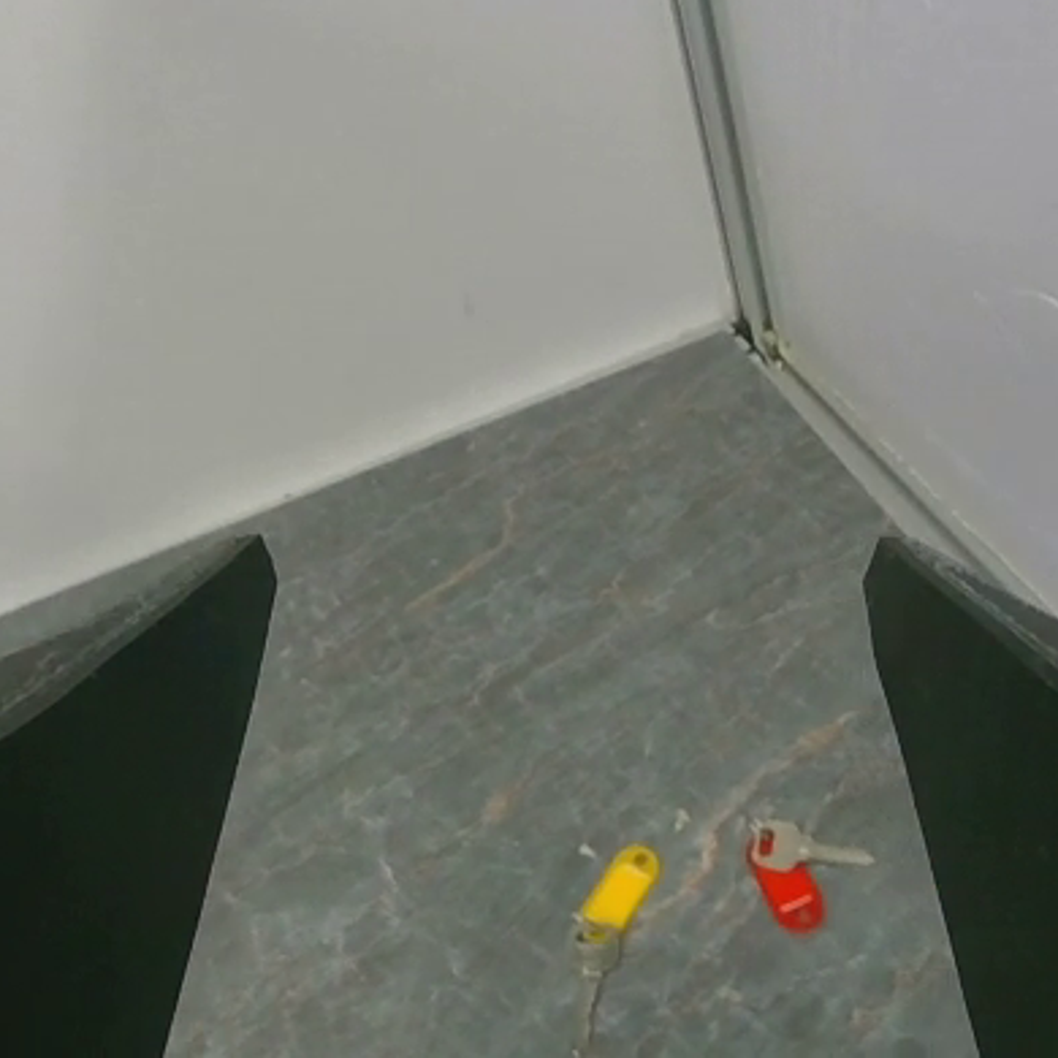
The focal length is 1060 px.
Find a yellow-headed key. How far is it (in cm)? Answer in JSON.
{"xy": [633, 869], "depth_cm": 48.7}
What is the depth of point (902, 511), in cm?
63.4
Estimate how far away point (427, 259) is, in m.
0.775
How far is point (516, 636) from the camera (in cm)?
62.8
